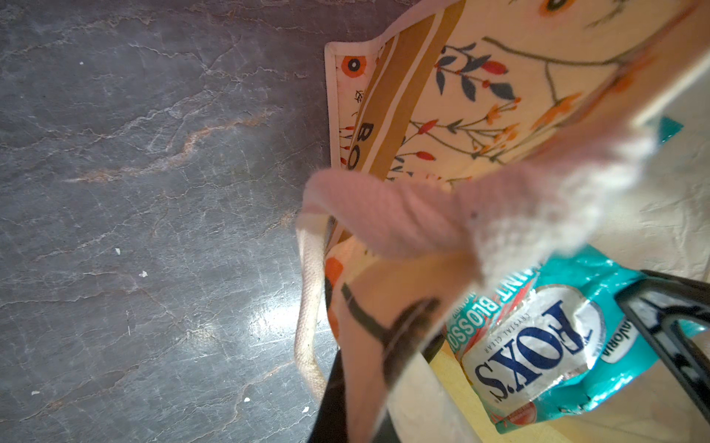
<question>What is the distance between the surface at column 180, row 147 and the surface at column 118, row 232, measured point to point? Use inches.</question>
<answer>3.7 inches</answer>
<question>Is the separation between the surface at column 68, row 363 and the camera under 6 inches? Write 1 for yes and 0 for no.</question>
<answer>0</answer>
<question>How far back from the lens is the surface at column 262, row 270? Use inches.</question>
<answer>11.1 inches</answer>
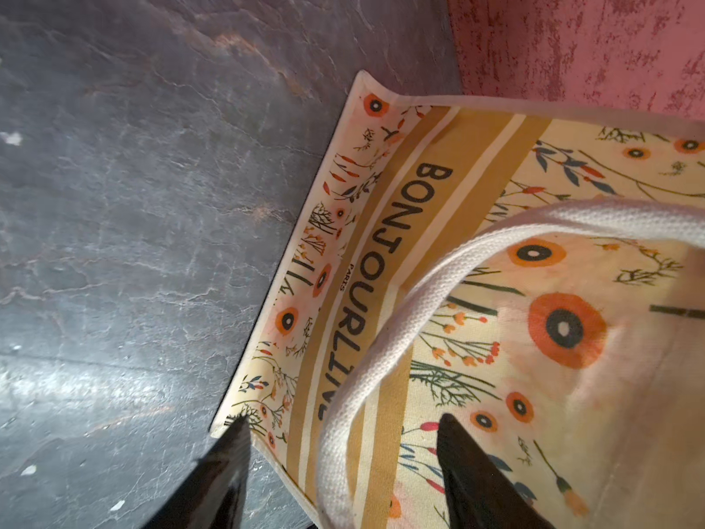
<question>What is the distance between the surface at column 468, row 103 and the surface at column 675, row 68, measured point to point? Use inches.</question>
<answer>12.4 inches</answer>
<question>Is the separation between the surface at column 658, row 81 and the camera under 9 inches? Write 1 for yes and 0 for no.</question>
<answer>0</answer>
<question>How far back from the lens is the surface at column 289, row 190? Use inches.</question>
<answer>10.6 inches</answer>
